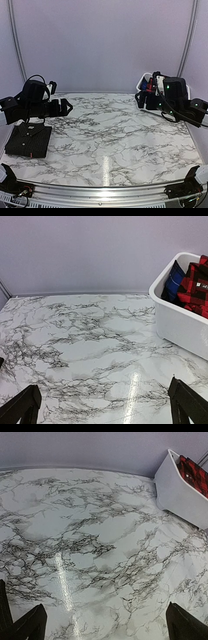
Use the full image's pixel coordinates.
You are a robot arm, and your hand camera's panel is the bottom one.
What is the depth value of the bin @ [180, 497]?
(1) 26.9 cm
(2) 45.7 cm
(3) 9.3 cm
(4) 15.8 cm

2

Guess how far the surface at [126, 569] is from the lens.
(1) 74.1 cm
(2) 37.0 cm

2

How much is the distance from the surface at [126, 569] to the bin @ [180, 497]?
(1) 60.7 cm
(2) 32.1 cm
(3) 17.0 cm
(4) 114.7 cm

2

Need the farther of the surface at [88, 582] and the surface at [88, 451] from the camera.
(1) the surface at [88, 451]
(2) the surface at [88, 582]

1

